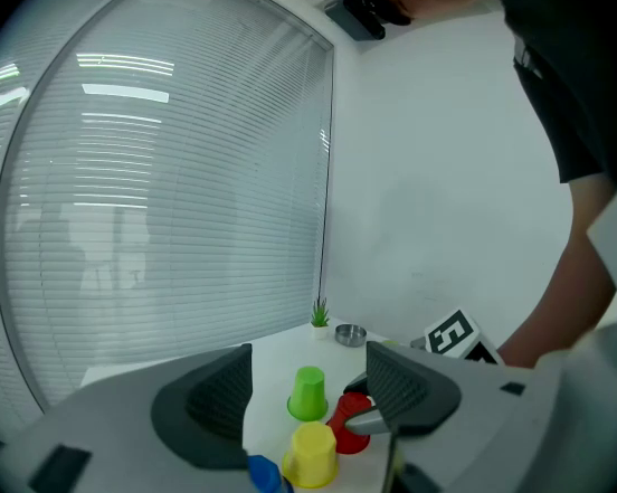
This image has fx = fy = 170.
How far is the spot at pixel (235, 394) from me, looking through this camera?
Somewhere near 5.7 centimeters.

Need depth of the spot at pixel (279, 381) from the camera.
Maybe 29.1 centimeters.

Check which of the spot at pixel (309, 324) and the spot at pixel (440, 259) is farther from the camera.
The spot at pixel (309, 324), I'd say.

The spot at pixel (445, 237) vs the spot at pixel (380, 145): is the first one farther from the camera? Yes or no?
no

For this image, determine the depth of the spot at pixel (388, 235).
Roughly 55.8 centimeters from the viewpoint.

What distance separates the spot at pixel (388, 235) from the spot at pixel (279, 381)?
Best guess: 54.3 centimeters.

